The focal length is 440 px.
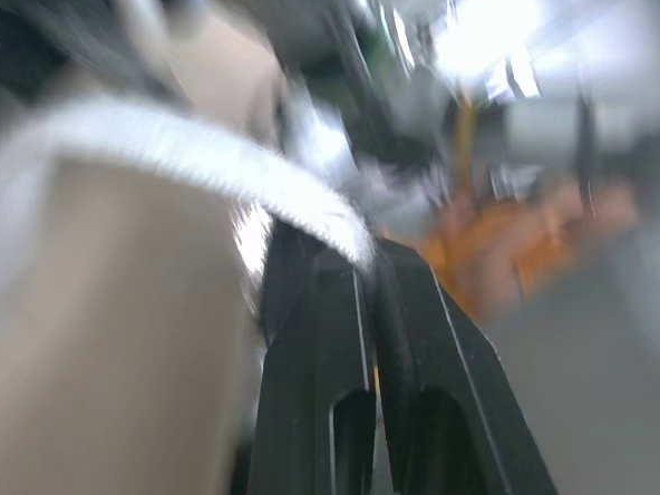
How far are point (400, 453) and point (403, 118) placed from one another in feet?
0.94

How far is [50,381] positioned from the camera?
0.501ft

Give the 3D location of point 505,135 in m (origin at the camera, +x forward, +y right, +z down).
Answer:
(0.316, 0.127, -0.081)

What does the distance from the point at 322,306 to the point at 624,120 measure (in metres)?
0.31

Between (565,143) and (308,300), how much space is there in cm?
29.5

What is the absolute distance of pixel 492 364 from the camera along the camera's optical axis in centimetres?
6.2

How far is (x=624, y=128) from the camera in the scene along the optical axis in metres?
0.28

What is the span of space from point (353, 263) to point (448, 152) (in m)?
0.28

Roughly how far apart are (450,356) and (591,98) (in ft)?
1.04

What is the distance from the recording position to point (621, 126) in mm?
286

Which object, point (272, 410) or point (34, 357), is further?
point (34, 357)

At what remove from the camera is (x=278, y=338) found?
0.07m

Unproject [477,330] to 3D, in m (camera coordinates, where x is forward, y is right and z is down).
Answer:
(0.066, 0.022, 0.012)

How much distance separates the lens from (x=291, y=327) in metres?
0.07

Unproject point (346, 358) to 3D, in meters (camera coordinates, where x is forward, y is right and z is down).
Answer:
(0.060, 0.002, 0.015)

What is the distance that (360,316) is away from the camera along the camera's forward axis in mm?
66

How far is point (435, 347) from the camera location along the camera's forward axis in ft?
0.20

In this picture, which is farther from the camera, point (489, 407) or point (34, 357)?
point (34, 357)

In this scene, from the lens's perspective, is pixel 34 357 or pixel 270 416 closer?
pixel 270 416

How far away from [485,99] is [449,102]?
0.093 feet

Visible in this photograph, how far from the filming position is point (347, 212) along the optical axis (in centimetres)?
8.2
